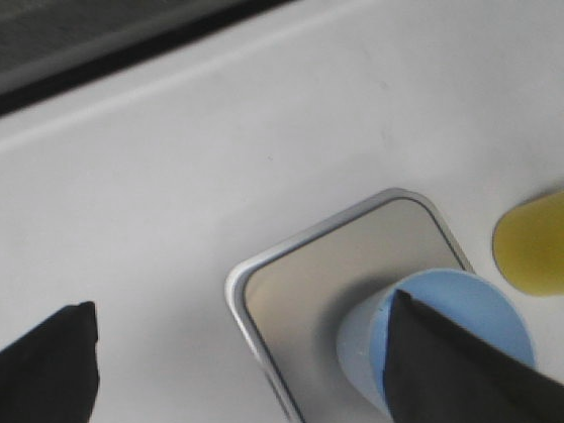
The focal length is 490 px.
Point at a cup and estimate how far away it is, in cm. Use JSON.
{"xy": [529, 234], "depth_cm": 31.2}
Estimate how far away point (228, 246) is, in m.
0.332
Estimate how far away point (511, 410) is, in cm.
7.1
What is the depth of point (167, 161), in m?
0.341
